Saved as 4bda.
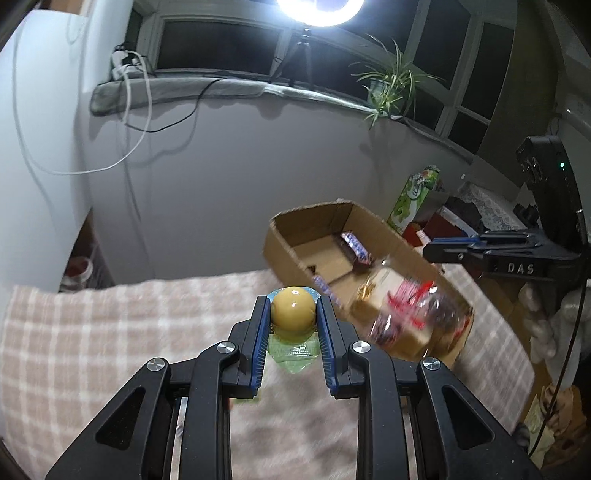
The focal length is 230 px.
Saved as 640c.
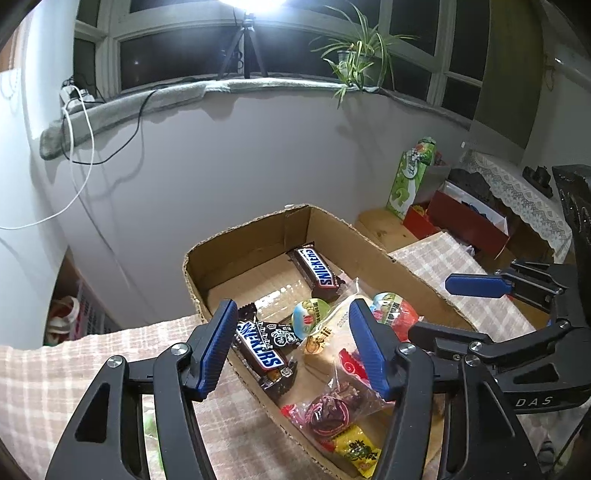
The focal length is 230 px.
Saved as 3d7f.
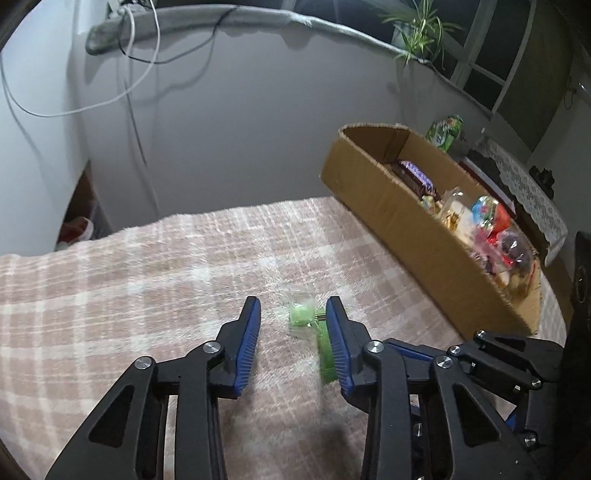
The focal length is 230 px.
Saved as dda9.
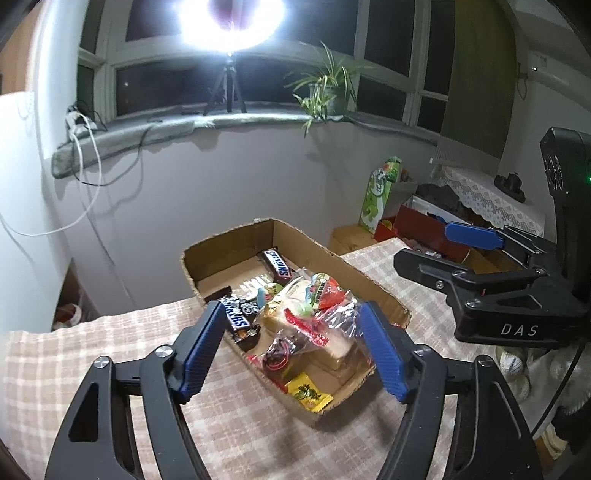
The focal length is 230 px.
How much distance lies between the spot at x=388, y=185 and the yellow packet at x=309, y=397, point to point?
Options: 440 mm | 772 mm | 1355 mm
772 mm
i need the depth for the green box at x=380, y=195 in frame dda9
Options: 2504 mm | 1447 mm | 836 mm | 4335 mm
836 mm
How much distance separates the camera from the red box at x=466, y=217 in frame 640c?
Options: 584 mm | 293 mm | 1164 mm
584 mm
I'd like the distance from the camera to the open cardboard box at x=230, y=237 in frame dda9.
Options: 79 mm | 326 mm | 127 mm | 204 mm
326 mm
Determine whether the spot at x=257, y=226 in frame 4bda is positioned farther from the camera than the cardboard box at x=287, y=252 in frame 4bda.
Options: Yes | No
Yes
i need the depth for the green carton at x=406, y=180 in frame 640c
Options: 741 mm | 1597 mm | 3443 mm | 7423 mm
741 mm
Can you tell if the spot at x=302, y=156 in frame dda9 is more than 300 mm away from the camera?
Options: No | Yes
Yes
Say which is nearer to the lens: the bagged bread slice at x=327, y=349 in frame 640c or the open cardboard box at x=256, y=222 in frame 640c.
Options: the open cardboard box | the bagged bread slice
the bagged bread slice
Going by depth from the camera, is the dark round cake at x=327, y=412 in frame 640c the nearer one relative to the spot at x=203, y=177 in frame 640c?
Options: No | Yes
Yes
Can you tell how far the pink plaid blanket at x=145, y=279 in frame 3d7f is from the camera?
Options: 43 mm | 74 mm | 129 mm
129 mm
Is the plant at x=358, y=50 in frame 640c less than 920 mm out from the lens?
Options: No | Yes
Yes
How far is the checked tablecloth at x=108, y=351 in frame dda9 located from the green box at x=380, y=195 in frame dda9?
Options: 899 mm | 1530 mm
899 mm
